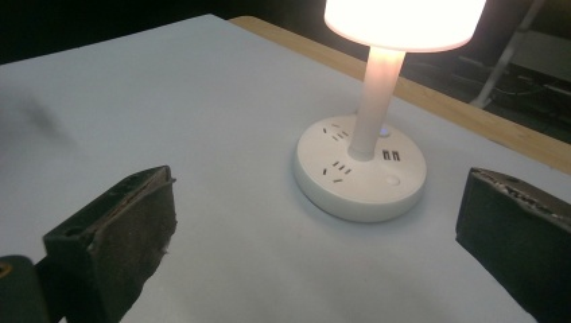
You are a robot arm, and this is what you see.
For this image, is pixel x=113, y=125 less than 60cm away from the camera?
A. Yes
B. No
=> A
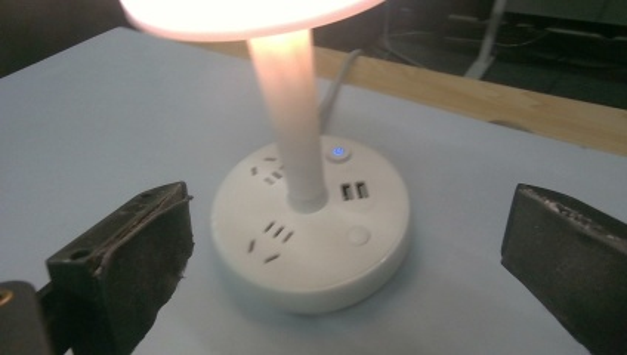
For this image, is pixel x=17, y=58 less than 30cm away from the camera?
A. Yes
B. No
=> B
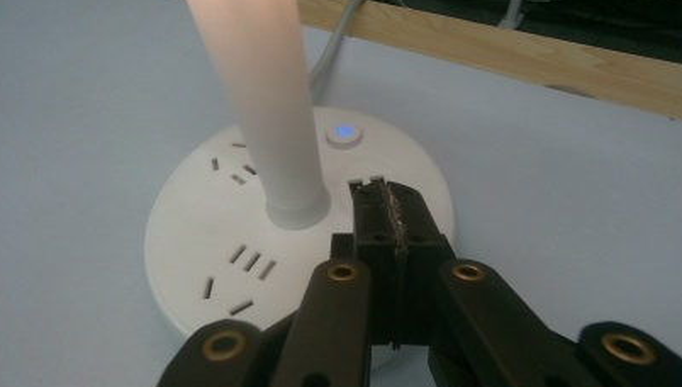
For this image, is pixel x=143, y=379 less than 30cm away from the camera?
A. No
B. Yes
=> B
